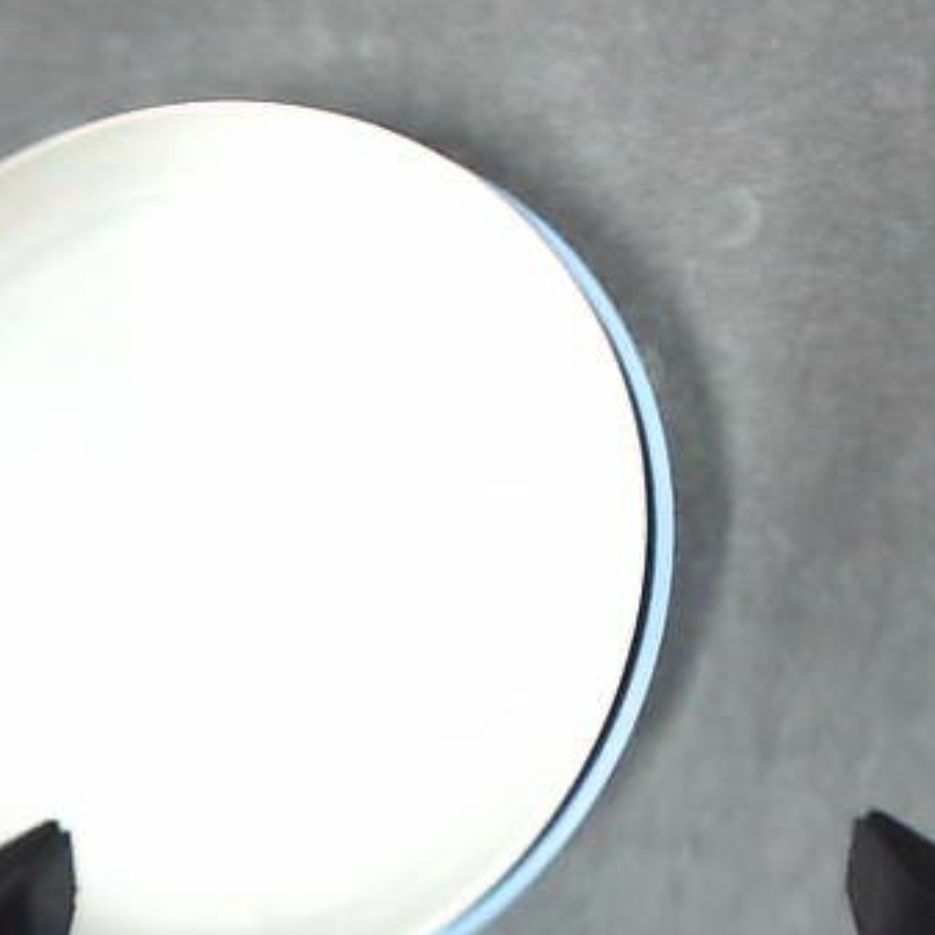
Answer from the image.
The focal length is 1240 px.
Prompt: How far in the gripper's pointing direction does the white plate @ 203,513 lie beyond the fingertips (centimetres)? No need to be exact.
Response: Around 19 centimetres to go.

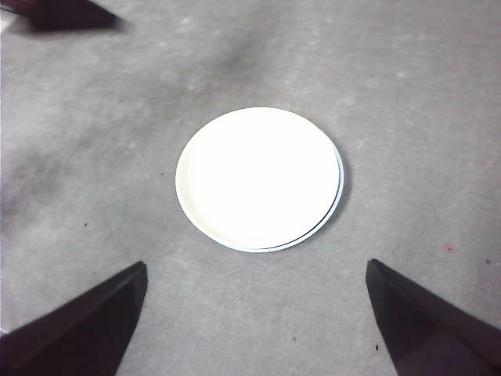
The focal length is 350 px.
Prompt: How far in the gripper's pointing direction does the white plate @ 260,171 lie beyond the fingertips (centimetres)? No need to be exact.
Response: Around 34 centimetres to go.

